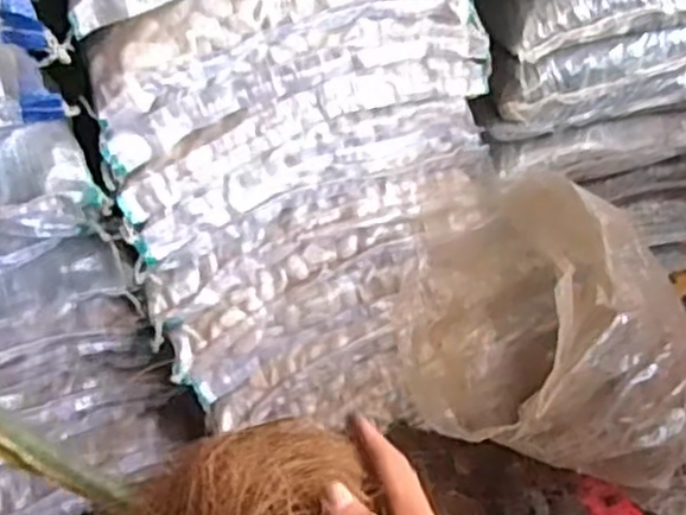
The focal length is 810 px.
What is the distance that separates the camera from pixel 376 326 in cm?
82.5

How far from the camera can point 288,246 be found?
2.515 ft

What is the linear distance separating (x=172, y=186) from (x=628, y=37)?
18.42 inches

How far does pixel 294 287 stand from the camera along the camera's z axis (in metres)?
0.784

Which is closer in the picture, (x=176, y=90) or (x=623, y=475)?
(x=176, y=90)

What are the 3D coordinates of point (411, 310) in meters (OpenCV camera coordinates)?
(0.070, 0.052, 0.819)

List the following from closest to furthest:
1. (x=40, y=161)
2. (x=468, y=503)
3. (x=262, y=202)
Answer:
(x=40, y=161)
(x=262, y=202)
(x=468, y=503)

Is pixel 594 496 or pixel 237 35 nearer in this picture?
pixel 237 35

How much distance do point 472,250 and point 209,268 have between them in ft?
0.864

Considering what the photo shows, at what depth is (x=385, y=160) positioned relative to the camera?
0.759m

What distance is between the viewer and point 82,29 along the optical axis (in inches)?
23.74

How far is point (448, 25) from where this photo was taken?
0.690 meters

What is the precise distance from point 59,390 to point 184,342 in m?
0.158

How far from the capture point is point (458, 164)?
793mm

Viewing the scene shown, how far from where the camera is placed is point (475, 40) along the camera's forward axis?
0.707m

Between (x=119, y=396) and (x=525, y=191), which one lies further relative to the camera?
(x=119, y=396)

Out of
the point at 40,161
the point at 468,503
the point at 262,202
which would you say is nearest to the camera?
the point at 40,161

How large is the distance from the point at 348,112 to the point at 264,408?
306 millimetres

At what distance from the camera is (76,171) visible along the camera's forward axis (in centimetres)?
62.5

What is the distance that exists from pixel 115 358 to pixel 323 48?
0.378m

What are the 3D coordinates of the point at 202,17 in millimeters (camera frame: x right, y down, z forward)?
(-105, -183, 621)

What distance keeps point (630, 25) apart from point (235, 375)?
0.517 meters

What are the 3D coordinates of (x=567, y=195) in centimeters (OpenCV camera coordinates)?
(20.7, -5.7, 72.4)
